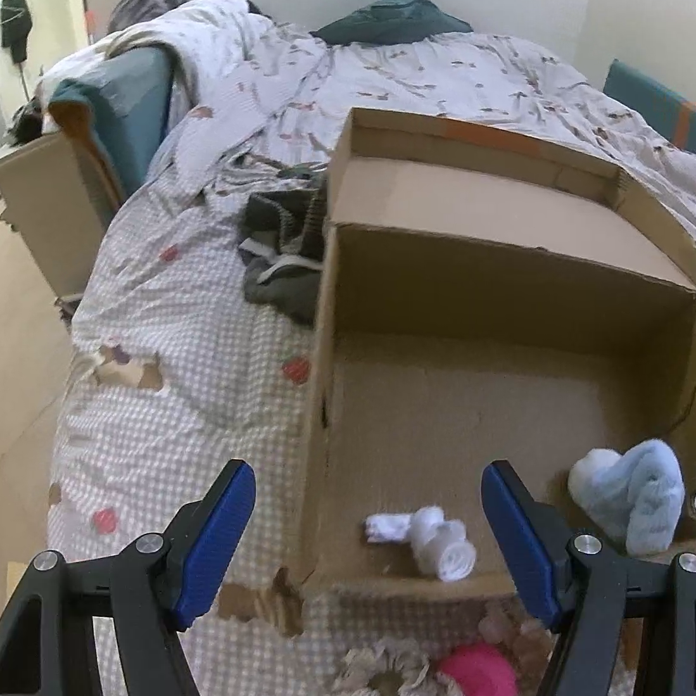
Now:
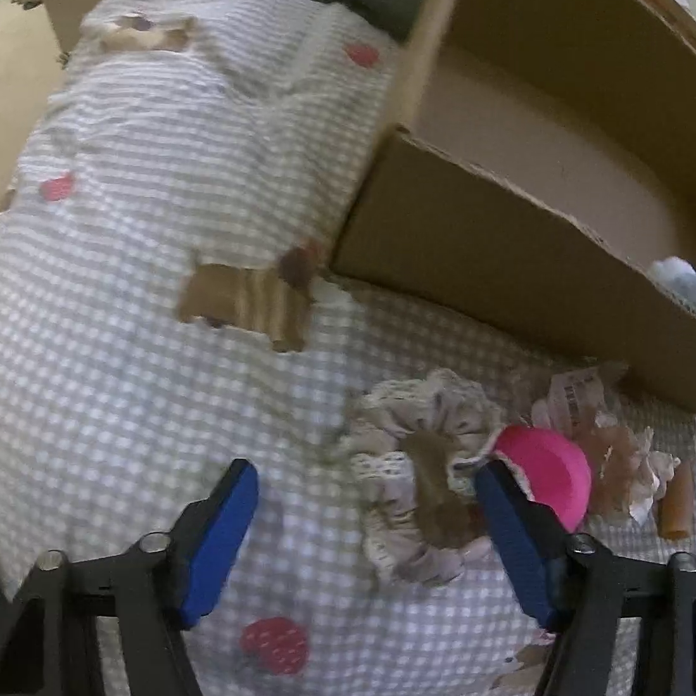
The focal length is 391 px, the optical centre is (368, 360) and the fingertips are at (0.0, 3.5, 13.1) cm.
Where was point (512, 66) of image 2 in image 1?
[413, 332]
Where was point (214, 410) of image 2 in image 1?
[257, 670]
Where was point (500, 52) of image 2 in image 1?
[400, 327]
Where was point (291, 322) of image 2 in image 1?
[289, 617]
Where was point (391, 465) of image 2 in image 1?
out of view
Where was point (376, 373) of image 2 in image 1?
[354, 637]
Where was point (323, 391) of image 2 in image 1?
[319, 655]
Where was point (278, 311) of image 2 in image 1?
[281, 613]
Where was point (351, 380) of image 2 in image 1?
[337, 646]
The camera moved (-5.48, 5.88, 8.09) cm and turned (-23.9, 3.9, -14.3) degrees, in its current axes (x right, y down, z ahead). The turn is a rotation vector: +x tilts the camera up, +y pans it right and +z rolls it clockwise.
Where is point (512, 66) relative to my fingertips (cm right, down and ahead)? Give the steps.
Same point in image 1: (413, 332)
Lens distortion: too large to triangulate
Estimated depth: about 18.6 cm
Right of the camera: about 9.3 cm
Down from the camera: about -19.0 cm
Offset = (right, down, depth) - fingertips = (9.3, -19.0, 18.6) - (0.0, 3.5, 13.1) = (9.3, -22.5, 5.5) cm
Between the fingers? no
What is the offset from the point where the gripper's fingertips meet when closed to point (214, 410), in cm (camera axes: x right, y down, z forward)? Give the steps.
Same point in image 1: (257, 670)
Lens distortion: too large to triangulate
Estimated depth: about 13.8 cm
Right of the camera: about -5.8 cm
Down from the camera: about 1.9 cm
Offset = (right, down, depth) - fingertips = (-5.8, 1.9, 13.8) - (0.0, 3.5, 13.1) = (-5.8, -1.6, 0.7) cm
Between the fingers? no
